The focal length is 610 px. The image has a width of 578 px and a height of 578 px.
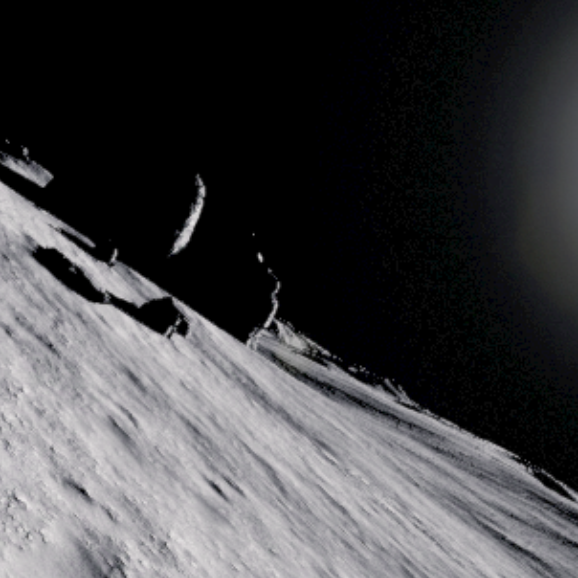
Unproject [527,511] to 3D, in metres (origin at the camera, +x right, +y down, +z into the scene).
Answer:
(19.67, 19.21, 53.59)

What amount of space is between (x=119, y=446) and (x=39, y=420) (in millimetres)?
1597

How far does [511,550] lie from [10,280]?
103 feet

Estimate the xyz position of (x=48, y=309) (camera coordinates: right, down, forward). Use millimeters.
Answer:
(-5011, 426, 12210)

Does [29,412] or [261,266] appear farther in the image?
[261,266]

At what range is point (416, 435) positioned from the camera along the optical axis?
8003 centimetres

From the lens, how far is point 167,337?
22.6 metres

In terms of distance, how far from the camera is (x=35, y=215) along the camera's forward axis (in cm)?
2454

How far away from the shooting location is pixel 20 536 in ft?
13.9

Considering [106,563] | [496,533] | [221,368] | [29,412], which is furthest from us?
[496,533]

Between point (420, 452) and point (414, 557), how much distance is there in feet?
132

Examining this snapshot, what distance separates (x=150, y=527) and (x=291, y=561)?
11.5ft

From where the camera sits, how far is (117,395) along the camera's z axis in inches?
408

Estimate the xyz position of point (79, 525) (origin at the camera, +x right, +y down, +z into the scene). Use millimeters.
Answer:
(-1920, 2176, 5128)

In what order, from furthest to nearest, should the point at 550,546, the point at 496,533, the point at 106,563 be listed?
the point at 550,546 → the point at 496,533 → the point at 106,563

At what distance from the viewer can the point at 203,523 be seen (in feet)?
25.1

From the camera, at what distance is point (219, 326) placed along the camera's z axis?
4518 centimetres

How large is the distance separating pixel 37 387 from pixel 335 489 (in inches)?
547

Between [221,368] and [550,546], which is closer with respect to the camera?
[221,368]

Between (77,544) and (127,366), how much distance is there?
8.57m

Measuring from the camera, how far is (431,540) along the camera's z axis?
2305 centimetres

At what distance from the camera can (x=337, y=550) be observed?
12.0 m

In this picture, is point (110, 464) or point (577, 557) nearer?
point (110, 464)
